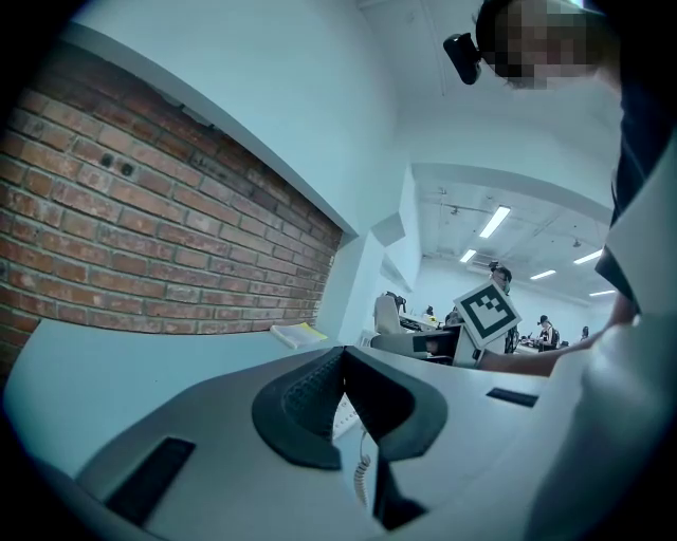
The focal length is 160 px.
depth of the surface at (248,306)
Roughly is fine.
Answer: 0.62 metres
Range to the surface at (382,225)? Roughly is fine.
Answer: 1.04 metres
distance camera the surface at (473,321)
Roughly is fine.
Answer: 0.15 metres
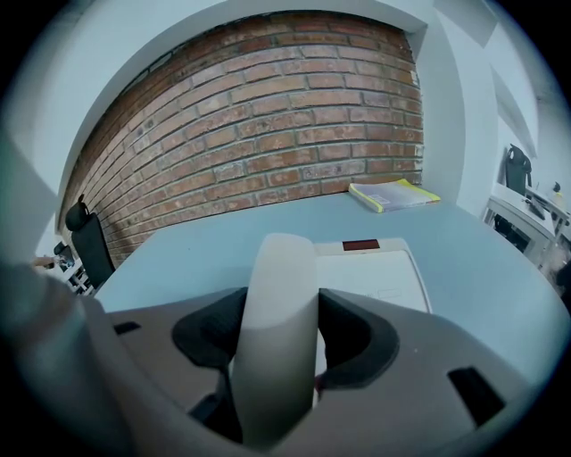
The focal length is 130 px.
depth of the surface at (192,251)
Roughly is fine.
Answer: 0.32 metres
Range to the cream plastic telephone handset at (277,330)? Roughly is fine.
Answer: 0.07 metres
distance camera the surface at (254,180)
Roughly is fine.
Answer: 0.45 metres
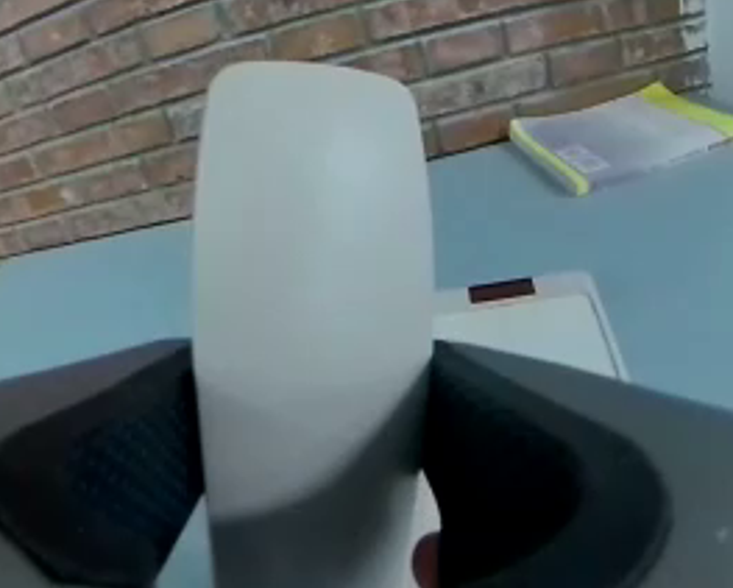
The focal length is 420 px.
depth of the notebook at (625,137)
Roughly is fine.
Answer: 0.46 metres
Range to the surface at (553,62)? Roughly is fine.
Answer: 0.51 metres
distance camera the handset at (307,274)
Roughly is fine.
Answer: 0.08 metres
